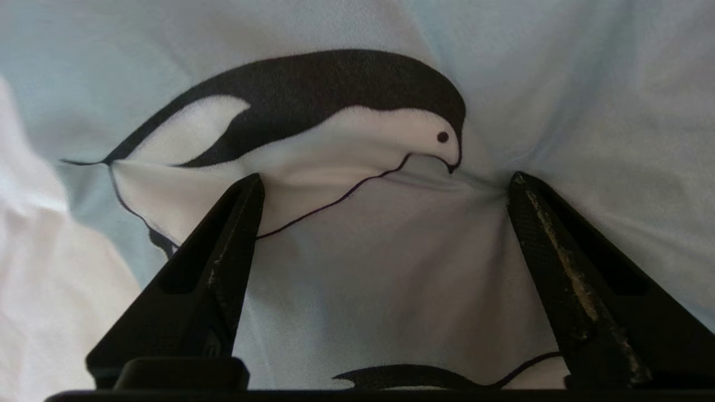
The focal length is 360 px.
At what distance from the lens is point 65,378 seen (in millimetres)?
323
